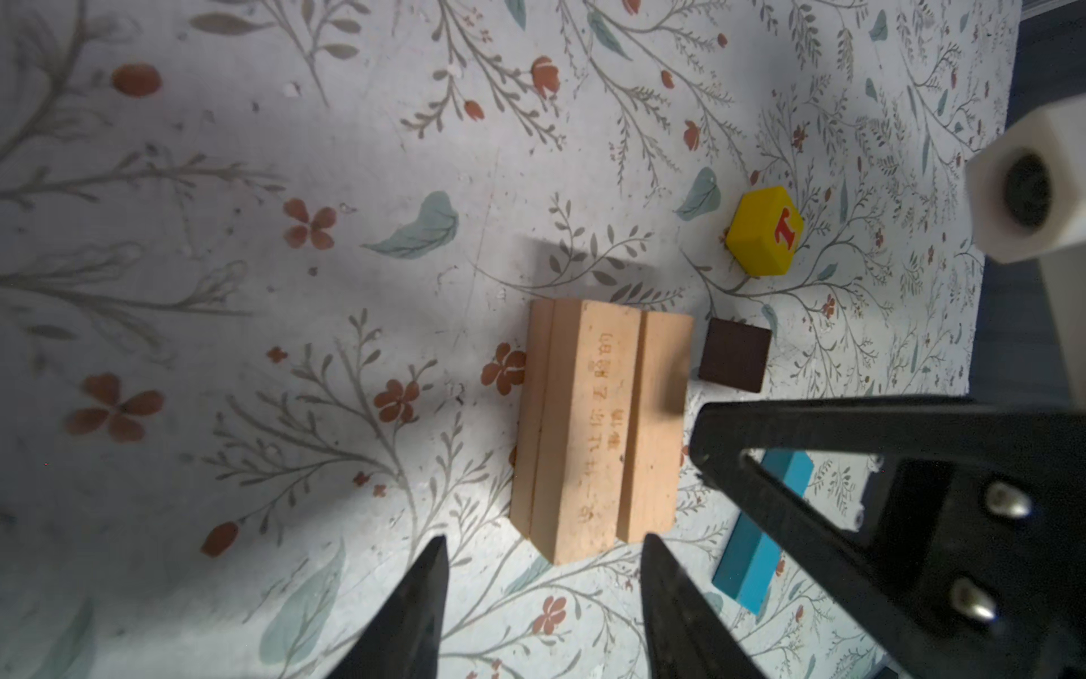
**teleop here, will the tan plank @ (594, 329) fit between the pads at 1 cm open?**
no

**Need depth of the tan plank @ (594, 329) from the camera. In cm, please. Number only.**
11.3

